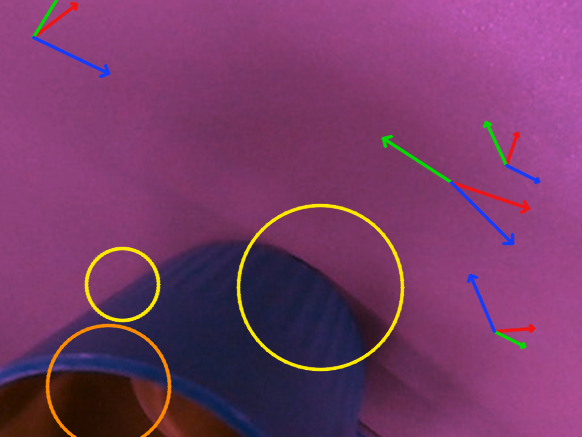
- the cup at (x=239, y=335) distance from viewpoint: 14.9 centimetres
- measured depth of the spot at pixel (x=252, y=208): 20.9 centimetres
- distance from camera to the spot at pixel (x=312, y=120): 20.0 centimetres
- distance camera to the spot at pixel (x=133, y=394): 21.8 centimetres
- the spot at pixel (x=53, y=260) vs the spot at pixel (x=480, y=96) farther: the spot at pixel (x=53, y=260)
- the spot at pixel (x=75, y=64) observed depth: 21.0 centimetres
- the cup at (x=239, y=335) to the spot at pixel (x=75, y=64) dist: 10.4 centimetres
